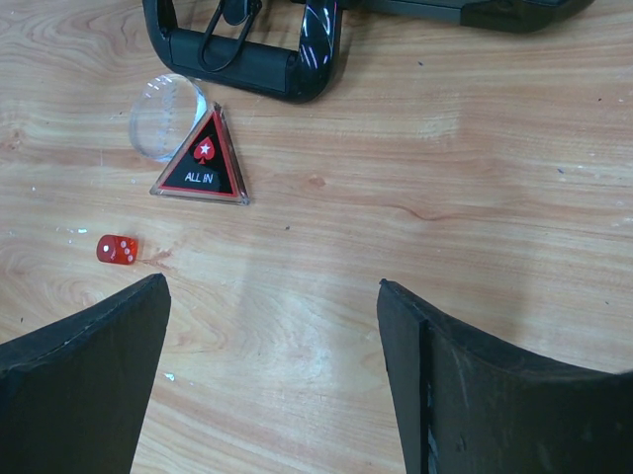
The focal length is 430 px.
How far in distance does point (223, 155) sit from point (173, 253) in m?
0.067

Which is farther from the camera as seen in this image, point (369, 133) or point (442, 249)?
point (369, 133)

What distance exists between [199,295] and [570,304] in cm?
18.3

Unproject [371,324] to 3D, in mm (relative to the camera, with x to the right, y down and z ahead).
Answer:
(26, 42, 206)

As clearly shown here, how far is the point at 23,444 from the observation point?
2.61 inches

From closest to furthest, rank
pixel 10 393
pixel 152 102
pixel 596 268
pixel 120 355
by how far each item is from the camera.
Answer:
pixel 10 393
pixel 120 355
pixel 596 268
pixel 152 102

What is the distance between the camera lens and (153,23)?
256 mm

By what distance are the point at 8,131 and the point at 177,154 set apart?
196 mm

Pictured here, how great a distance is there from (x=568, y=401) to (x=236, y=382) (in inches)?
7.89

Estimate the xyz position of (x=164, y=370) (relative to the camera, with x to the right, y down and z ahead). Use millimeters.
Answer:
(-89, 79, 243)

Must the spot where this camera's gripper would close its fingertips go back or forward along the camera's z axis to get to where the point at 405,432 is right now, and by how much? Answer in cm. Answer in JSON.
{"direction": "back", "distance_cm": 3.3}

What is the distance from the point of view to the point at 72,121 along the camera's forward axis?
310mm

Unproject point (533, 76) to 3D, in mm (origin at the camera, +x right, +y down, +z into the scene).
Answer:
(99, -73, 198)

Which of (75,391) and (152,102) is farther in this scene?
(152,102)

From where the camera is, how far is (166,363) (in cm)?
24.4

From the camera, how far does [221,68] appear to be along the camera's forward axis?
0.777 feet

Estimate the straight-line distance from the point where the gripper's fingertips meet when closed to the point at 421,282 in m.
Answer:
0.083

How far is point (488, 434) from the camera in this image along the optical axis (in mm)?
68

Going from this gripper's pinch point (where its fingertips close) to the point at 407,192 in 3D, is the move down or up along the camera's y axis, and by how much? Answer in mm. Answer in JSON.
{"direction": "up", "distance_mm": 39}

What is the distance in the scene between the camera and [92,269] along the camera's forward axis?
10.94 inches

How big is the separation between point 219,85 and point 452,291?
18.4 centimetres

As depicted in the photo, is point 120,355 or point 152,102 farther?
point 152,102

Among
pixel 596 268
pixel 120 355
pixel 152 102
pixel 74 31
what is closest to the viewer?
pixel 120 355

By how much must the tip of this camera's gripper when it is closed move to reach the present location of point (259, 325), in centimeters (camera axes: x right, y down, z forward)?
(-1.5, 3.0, 7.8)

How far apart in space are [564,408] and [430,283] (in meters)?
0.152

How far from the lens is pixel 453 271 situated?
19.7 centimetres

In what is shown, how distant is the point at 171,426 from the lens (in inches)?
9.29
